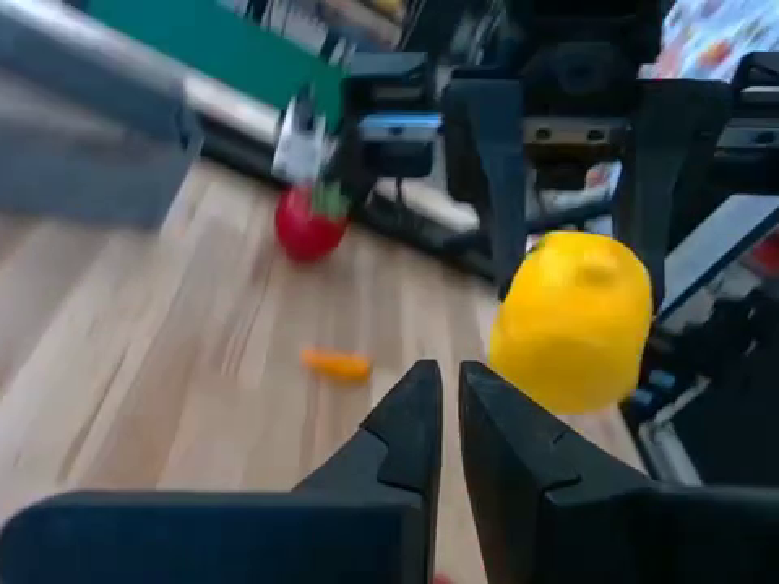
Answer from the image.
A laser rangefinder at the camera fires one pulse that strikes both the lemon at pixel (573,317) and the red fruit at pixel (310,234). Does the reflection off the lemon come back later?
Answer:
no
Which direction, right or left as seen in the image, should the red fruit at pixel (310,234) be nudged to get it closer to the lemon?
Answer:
right
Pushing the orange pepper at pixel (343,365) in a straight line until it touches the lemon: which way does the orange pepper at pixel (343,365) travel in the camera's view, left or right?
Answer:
right
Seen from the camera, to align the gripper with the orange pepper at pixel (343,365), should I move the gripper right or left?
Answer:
left
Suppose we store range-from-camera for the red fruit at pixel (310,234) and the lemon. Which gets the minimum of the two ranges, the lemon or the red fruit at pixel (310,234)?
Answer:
the lemon
